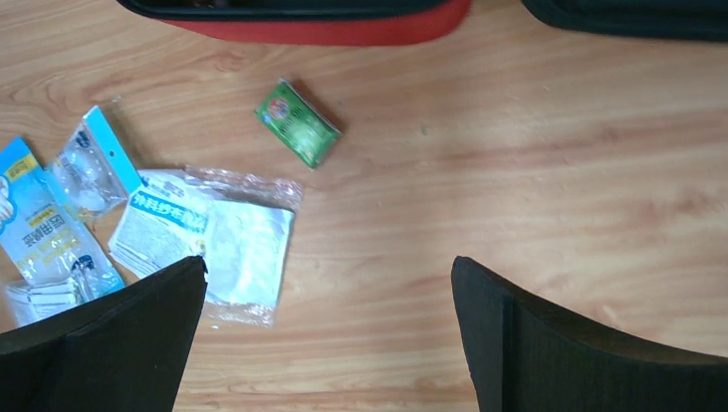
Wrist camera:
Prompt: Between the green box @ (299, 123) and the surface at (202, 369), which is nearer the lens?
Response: the green box @ (299, 123)

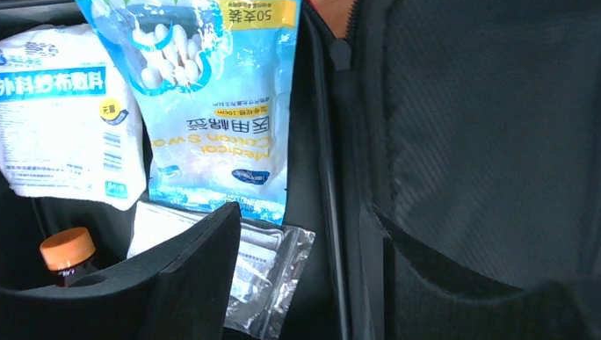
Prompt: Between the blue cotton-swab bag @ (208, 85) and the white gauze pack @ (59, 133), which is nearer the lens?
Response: the blue cotton-swab bag

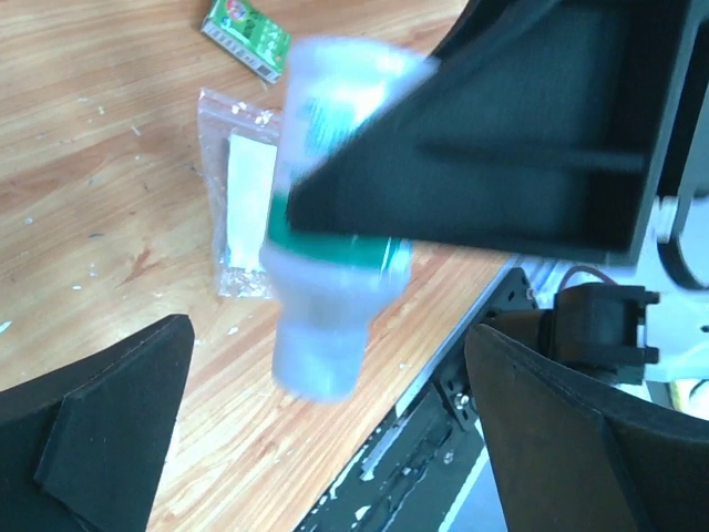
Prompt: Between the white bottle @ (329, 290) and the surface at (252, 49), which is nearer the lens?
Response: the white bottle @ (329, 290)

